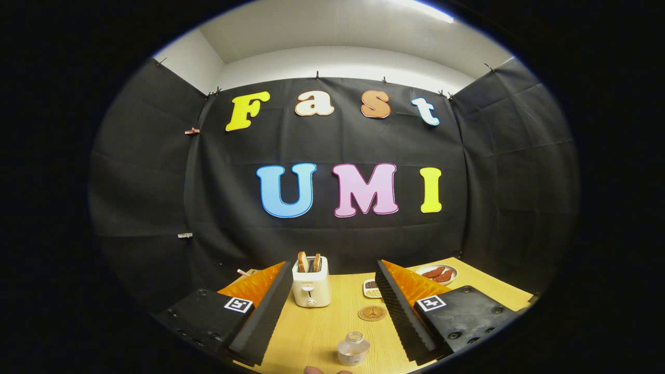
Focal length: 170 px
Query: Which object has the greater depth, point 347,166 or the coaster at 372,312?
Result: Looks like point 347,166.
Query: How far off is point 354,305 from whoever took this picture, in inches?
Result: About 18.5 inches.
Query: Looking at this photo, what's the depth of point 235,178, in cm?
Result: Somewhere near 79.4 centimetres.
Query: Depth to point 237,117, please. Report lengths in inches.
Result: It's about 32.5 inches away.
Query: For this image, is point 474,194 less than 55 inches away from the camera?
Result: Yes
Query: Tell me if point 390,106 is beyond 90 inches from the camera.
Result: No
